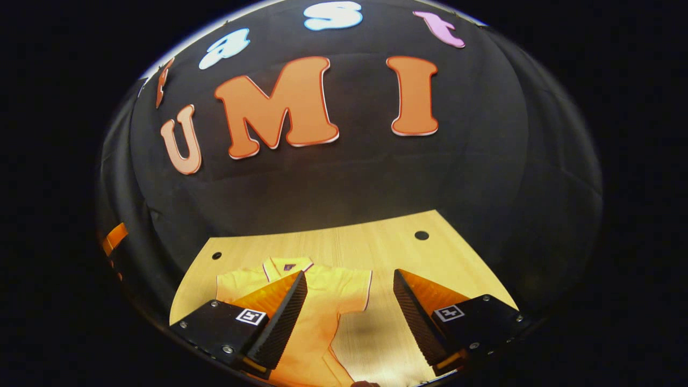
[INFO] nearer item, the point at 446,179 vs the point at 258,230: the point at 446,179
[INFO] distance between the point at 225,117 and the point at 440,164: 0.728 m
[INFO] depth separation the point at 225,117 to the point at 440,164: 0.146 m
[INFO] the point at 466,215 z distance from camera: 0.596 m
